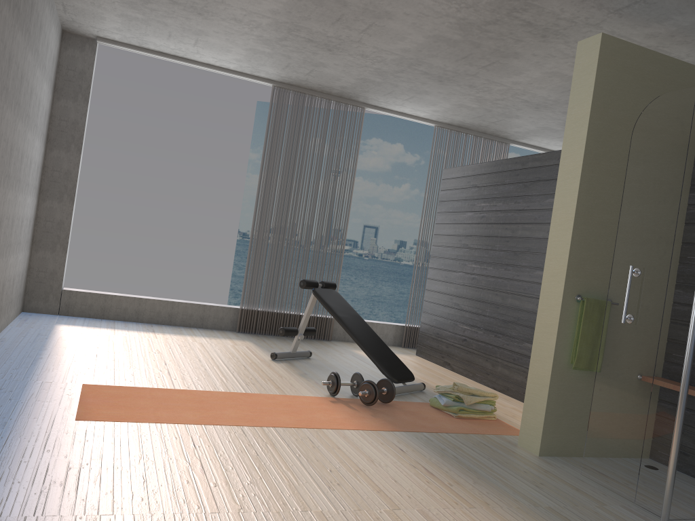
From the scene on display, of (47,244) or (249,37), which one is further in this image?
(47,244)

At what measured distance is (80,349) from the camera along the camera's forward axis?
4585 millimetres

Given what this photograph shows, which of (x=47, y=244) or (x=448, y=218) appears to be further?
(x=448, y=218)

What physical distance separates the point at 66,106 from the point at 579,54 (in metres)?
4.74

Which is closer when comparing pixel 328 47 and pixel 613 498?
pixel 613 498

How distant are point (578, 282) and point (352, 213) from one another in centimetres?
3313

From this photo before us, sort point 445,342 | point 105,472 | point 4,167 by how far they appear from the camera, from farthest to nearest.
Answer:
point 445,342
point 4,167
point 105,472

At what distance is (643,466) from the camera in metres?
2.90

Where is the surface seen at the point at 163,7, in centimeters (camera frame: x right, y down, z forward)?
(-148, -204, 485)

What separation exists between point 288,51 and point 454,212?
7.90ft

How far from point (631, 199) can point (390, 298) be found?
3305 cm

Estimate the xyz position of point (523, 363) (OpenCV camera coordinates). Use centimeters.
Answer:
(149, 88, 511)

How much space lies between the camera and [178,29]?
5.32 meters

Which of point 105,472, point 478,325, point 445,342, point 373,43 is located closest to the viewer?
point 105,472

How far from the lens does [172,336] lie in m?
5.73

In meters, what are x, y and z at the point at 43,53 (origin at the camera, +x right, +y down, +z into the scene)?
(-2.48, -1.69, 4.91)

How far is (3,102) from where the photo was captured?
365cm

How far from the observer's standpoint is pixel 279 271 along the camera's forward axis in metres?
6.70

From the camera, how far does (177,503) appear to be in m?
2.24

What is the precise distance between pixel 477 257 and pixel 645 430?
3.17 m

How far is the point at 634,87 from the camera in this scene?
3.63 m

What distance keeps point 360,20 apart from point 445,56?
0.88m

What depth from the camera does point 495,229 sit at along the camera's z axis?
5756 millimetres
